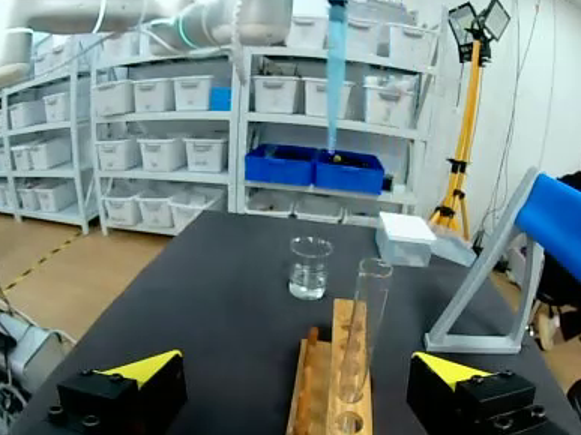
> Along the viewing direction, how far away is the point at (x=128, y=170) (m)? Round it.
I'd say 2.10 m.
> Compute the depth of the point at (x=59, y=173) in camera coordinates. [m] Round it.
That's 2.18 m.
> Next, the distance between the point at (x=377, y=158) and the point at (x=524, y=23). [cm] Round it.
They're about 186 cm apart.
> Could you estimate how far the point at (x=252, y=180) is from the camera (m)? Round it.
It's 1.97 m away.
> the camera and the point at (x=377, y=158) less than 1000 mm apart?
No
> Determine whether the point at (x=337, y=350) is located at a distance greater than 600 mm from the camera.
No
